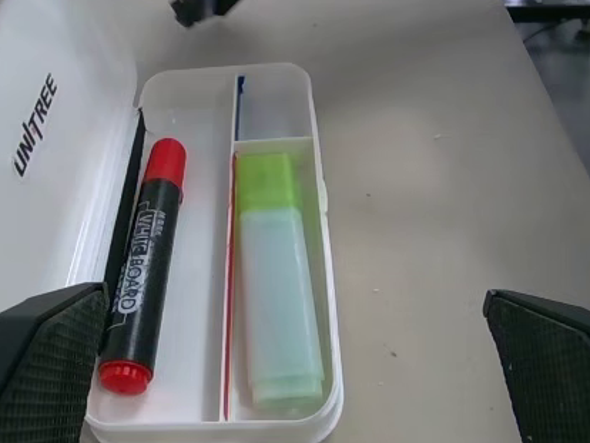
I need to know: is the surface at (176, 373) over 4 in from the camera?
yep
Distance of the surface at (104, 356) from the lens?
6.9 in
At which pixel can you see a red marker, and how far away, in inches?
(146, 268), 7.7 in
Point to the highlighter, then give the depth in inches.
(272, 282), 8.1 in
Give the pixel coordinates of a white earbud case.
white earbud case not found
